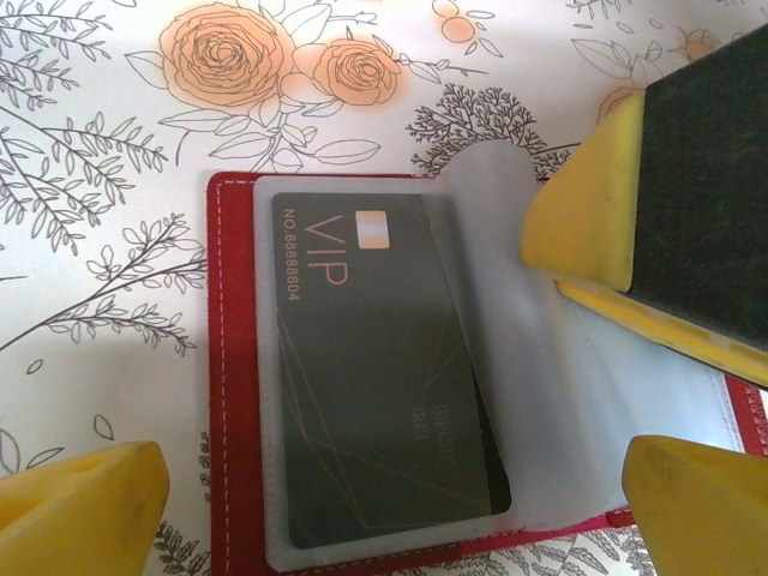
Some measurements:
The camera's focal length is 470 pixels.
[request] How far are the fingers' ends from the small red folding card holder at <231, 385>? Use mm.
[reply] 46
